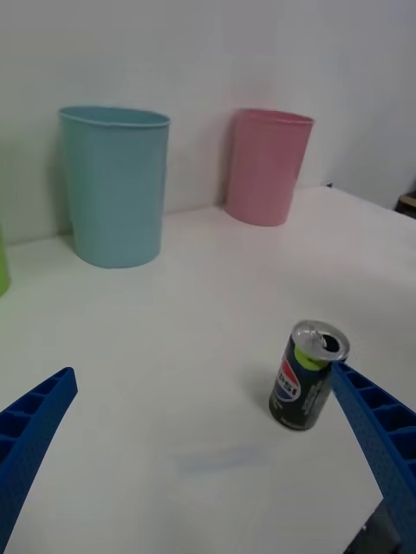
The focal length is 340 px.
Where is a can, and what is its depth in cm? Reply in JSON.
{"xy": [308, 378], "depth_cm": 30.1}
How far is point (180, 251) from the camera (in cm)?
63.8
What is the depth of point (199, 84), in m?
0.660
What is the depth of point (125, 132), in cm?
44.8
